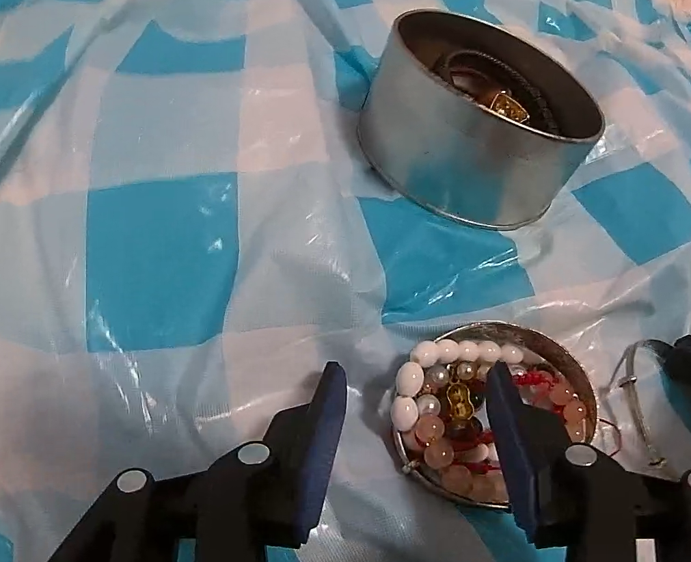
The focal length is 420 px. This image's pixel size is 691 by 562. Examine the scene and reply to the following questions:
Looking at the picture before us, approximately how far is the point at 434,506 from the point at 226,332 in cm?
8.0

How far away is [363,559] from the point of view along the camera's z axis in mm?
98

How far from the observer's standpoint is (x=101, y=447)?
0.334 ft

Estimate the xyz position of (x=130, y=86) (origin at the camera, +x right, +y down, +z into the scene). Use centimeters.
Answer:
(-8.8, -7.4, 13.8)

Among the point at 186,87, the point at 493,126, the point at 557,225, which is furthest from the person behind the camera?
the point at 557,225

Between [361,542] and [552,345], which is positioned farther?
[552,345]

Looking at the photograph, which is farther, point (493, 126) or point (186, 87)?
point (186, 87)

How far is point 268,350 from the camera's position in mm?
124

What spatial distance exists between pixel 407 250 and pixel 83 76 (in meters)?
0.15

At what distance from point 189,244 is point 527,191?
0.394 ft

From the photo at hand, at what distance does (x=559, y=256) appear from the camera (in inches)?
5.98

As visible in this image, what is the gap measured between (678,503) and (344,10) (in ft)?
0.90

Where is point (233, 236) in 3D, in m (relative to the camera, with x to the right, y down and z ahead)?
(-0.036, -0.014, 0.132)

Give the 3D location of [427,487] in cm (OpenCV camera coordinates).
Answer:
(2.2, 6.0, 11.0)

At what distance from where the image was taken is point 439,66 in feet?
0.54

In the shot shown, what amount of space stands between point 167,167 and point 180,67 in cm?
5.6

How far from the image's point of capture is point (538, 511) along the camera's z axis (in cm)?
6.3

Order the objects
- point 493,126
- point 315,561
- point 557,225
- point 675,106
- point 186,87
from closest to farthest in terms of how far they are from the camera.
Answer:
point 315,561 < point 493,126 < point 186,87 < point 557,225 < point 675,106

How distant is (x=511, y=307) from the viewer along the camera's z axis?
140 mm

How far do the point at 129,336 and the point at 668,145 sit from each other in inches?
10.95

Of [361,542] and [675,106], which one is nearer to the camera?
[361,542]

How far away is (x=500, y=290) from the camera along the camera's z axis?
142mm

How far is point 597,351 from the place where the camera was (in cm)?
14.0
